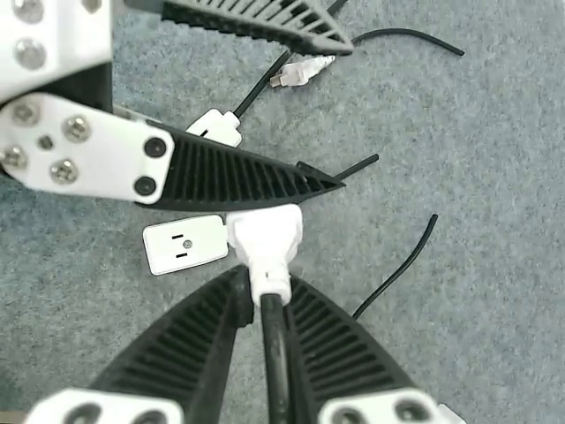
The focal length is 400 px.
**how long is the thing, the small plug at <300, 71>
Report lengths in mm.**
Approx. 45 mm.

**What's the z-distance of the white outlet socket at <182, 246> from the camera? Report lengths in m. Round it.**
Approx. 0.25 m.

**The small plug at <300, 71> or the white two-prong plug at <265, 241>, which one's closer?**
The white two-prong plug.

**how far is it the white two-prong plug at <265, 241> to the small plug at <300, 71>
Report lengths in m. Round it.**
Approx. 0.18 m.

